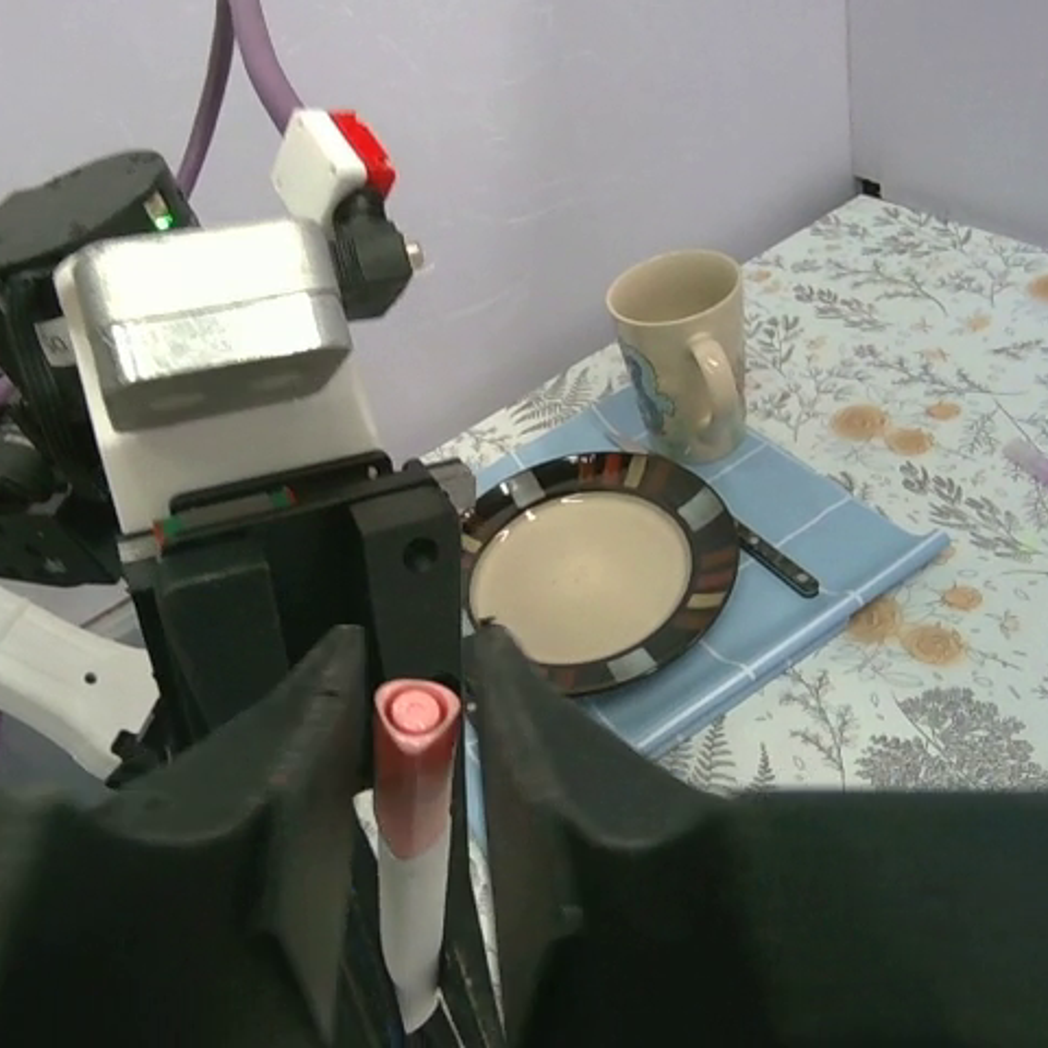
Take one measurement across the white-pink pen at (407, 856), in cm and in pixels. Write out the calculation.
True size ≈ 1.2 cm
Endpoints: (378, 856), (448, 856)
Apparent size = 448 - 378 = 70 px
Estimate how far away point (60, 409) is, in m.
0.243
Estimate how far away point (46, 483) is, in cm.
27.5
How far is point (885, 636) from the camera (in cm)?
51.3
